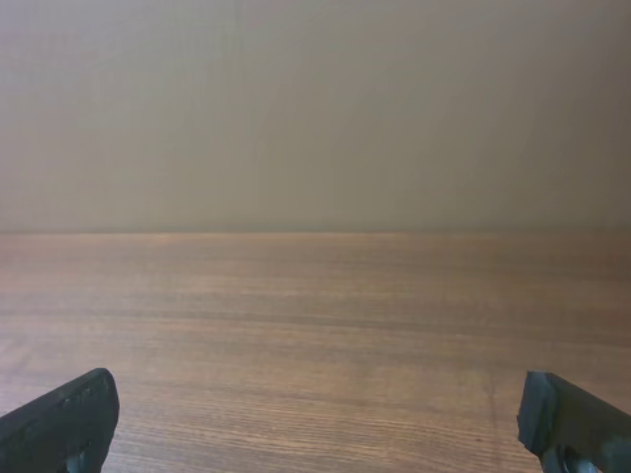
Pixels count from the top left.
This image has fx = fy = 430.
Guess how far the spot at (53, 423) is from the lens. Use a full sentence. The spot at (53, 423) sits 7.4 cm from the camera.
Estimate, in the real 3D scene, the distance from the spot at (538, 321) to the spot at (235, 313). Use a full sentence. The spot at (235, 313) lies at a distance from the spot at (538, 321) of about 31.1 cm.
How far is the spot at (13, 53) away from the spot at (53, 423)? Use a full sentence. The direct distance between the spot at (13, 53) and the spot at (53, 423) works out to 74.7 cm.
